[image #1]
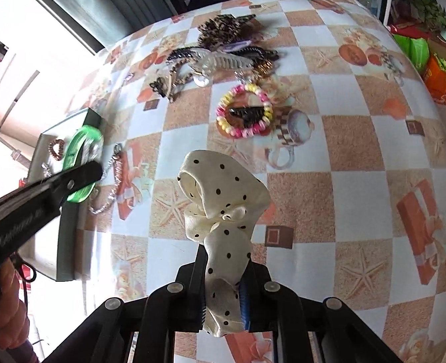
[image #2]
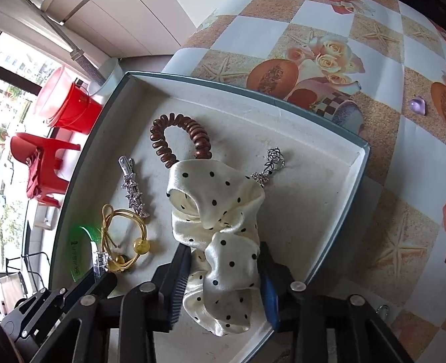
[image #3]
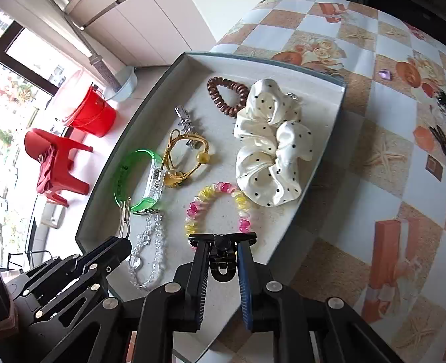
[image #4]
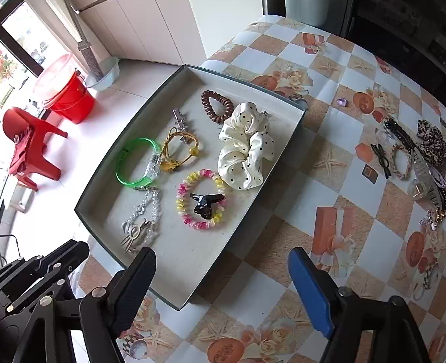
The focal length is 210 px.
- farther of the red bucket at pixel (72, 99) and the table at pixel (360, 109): the red bucket
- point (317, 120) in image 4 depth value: 27.3 centimetres
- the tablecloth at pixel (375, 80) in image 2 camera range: 12.1 centimetres
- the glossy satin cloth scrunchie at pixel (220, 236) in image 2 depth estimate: 9.9 centimetres
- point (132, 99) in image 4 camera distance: 114.9 centimetres
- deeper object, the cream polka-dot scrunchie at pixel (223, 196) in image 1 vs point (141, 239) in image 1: point (141, 239) in image 1
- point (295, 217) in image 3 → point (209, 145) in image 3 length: 11.3 centimetres
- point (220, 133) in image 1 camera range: 22.6 centimetres
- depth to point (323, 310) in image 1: 5.8 centimetres
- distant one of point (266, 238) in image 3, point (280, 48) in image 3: point (280, 48) in image 3
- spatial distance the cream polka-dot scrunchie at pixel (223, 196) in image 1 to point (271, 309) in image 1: 5.9 centimetres
